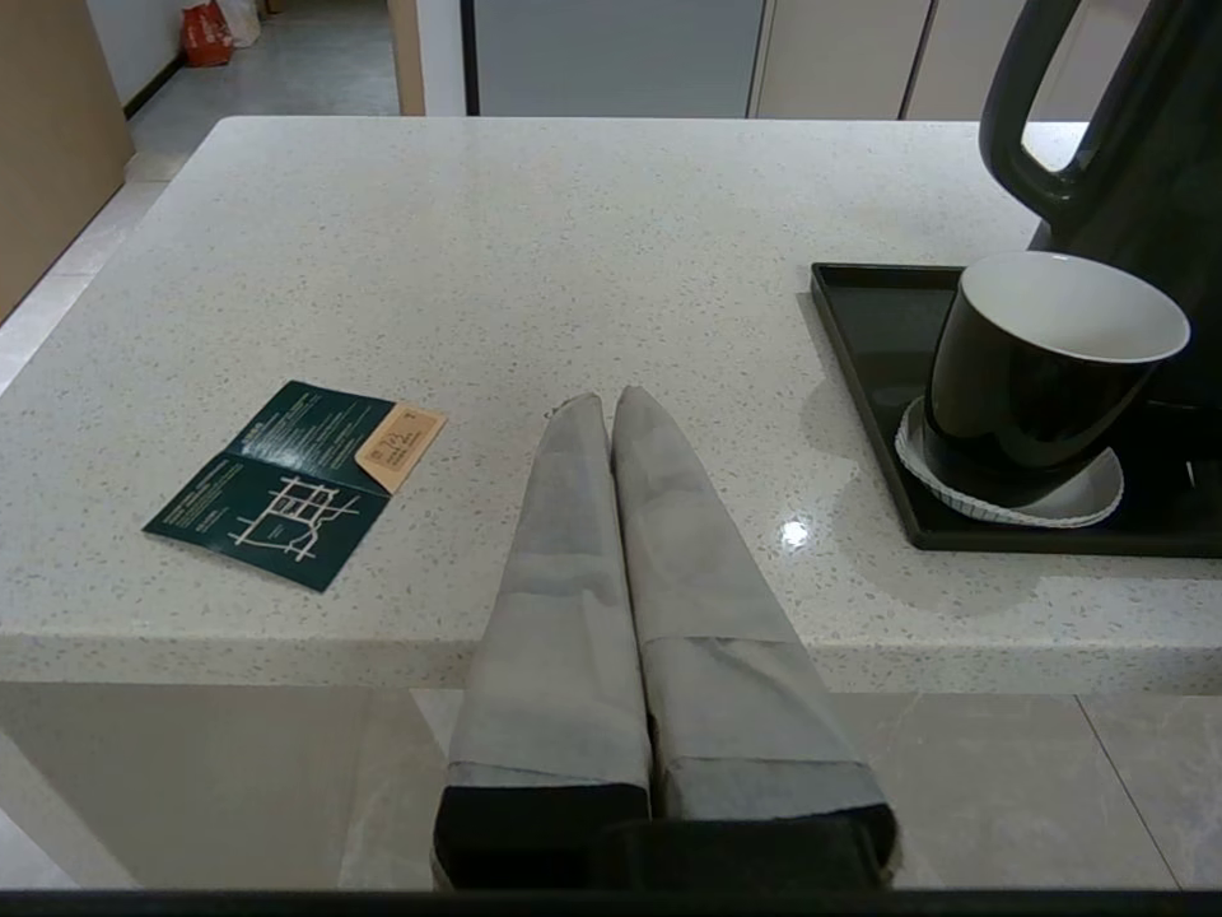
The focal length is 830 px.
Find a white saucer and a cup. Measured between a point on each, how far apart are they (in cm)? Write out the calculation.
White saucer: at (1082, 501), depth ≈ 38.5 cm
Cup: at (1015, 409), depth ≈ 35.1 cm
Offset across the image ≈ 6.7 cm
Depth offset = 38.5 - 35.1 = 3.4 cm
Total distance = sqrt(offset across the image^2 + depth offset^2) = sqrt(6.7^2 + 3.4^2) = 7.5 cm
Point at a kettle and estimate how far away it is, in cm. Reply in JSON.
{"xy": [1195, 195], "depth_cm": 38.0}
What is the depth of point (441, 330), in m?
0.52
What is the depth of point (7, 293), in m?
2.06
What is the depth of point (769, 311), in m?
0.54
